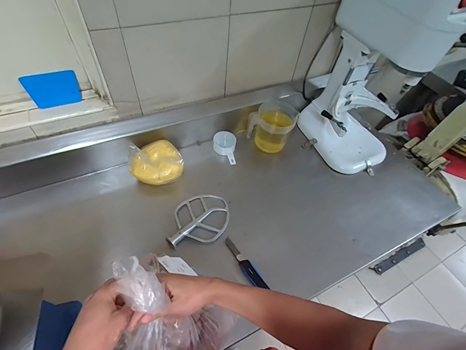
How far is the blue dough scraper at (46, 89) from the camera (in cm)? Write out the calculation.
Edge pixels: (27, 93), (79, 84)
Actual size ≈ 14.9 cm
Apparent size = √((79 − 27)² + (93 − 84)²) = 53 px
Focal length ≈ 250 px
Depth = focal length × actual size / apparent size = 250 × 14.9 / 53 = 70.3 cm
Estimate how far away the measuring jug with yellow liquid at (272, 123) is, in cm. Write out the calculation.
Edge pixels: (284, 101), (259, 149)
Actual size ≈ 20.6 cm
Apparent size = √((284 − 259)² + (149 − 101)²) = 54 px
Depth = focal length × actual size / apparent size = 250 × 20.6 / 54 = 95.4 cm
